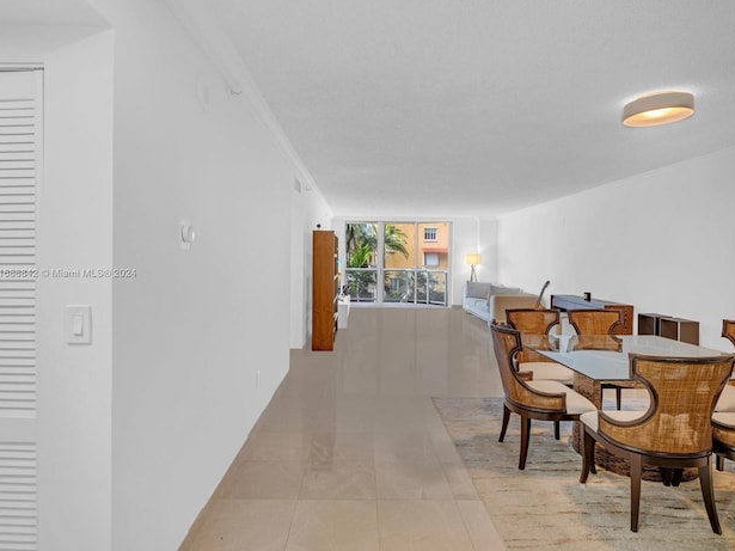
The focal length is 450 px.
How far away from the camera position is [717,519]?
7.68ft

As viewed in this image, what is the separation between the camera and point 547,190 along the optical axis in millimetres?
7366

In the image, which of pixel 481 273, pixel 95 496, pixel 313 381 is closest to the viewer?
pixel 95 496

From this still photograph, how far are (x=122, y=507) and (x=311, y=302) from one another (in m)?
5.70

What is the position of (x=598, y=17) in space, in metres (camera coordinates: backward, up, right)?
(-2.11, 1.22, 1.09)

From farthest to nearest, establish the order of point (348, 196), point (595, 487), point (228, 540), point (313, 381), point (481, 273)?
point (481, 273)
point (348, 196)
point (313, 381)
point (595, 487)
point (228, 540)

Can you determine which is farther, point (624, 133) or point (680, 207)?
point (680, 207)

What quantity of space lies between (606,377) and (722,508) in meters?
0.95

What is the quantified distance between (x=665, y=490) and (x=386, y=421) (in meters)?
2.00

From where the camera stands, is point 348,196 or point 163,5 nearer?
point 163,5

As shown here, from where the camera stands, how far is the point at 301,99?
323cm

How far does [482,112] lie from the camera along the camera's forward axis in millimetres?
3516

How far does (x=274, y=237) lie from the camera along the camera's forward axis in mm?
4147

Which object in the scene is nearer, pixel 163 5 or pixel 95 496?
pixel 95 496

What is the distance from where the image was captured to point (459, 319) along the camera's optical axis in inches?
393

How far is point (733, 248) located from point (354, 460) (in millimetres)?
4274

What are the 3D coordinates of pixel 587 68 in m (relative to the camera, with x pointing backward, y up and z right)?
(-2.70, 1.25, 1.33)

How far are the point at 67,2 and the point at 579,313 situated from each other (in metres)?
4.51

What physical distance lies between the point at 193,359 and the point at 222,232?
2.63 ft

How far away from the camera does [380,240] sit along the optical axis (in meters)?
12.2

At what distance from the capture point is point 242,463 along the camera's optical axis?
9.96ft

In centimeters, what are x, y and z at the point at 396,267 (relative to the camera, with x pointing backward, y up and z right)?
(-1232, 23, 79)

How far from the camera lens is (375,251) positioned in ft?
40.3
